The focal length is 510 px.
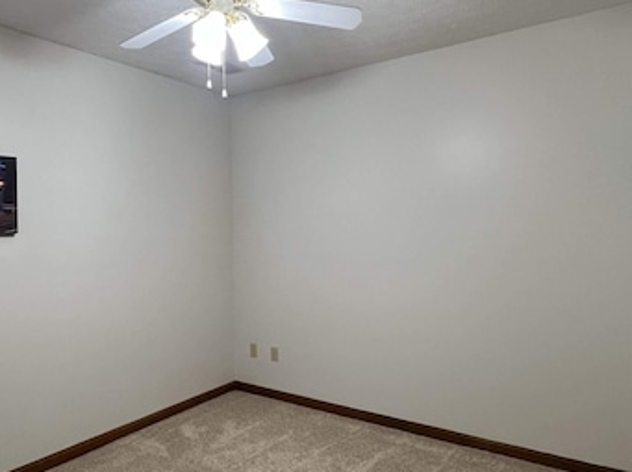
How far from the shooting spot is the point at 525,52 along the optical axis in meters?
2.92

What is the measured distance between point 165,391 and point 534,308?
8.15ft

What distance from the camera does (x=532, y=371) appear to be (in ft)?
9.74

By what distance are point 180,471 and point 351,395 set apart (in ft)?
4.29

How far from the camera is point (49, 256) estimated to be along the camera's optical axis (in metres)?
2.89

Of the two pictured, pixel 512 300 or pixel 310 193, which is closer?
pixel 512 300

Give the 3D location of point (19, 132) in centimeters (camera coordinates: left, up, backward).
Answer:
(163, 57, -274)

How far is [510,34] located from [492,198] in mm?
934

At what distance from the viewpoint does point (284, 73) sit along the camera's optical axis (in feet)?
11.8

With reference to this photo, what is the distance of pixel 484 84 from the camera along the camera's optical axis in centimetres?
306

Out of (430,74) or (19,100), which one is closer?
(19,100)

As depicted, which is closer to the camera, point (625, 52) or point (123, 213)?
point (625, 52)

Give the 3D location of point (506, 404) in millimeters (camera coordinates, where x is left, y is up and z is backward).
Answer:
(-1103, -981, -3054)

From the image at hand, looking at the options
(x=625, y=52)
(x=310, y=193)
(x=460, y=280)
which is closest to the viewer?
(x=625, y=52)

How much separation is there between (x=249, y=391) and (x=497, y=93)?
2858 mm

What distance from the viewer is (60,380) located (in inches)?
115

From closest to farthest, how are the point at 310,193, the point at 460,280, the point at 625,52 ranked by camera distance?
1. the point at 625,52
2. the point at 460,280
3. the point at 310,193

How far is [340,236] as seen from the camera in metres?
3.66

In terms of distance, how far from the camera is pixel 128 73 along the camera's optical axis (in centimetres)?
335

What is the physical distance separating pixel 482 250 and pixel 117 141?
93.9 inches

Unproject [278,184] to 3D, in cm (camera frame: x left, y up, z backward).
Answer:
(29, 40, -393)

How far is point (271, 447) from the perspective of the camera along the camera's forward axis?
3156mm

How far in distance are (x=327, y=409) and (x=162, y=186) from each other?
6.59ft
